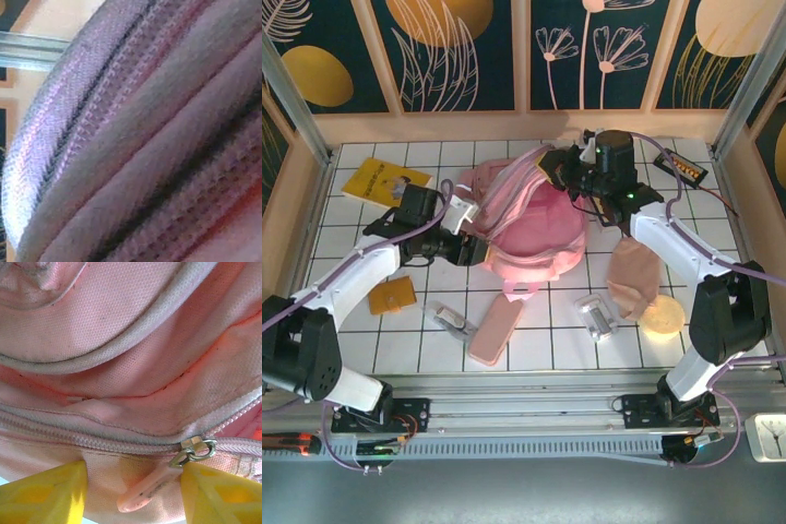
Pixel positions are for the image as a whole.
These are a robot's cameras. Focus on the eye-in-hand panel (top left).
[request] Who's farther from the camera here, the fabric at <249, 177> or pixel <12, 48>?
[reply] pixel <12, 48>
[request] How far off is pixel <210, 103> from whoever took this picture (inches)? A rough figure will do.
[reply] 3 inches from the camera.
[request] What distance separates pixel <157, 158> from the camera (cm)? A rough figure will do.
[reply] That's 8 centimetres.
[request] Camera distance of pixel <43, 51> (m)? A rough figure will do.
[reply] The depth is 0.81 metres.
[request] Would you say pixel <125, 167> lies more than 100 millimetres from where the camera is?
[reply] No
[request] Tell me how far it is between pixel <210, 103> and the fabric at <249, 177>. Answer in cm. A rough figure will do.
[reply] I'd say 1 centimetre.
